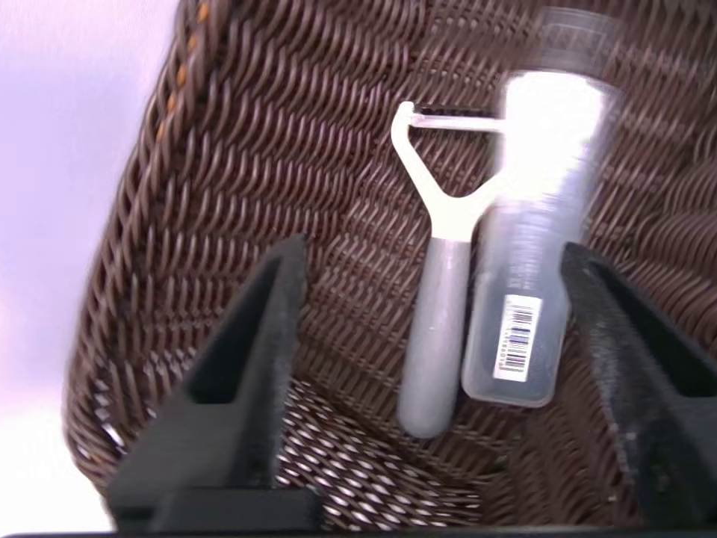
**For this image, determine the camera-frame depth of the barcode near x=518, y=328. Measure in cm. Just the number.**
18.1

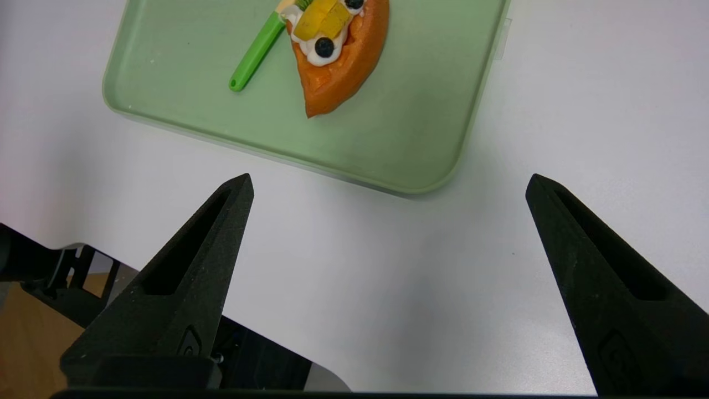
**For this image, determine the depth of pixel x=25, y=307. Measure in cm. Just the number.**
181.2

